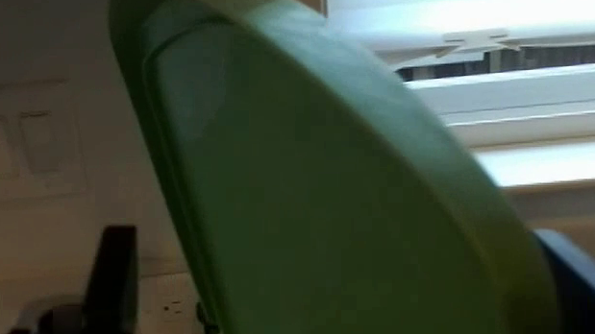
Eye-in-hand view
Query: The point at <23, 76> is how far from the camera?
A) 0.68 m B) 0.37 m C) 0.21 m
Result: A) 0.68 m
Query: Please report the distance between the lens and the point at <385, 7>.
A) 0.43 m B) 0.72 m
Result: B) 0.72 m
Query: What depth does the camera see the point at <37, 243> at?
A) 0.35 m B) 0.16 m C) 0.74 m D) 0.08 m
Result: C) 0.74 m
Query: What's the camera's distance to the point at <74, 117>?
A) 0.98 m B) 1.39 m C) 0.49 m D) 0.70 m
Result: D) 0.70 m
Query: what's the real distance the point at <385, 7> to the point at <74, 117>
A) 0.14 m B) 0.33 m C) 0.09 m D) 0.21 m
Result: B) 0.33 m
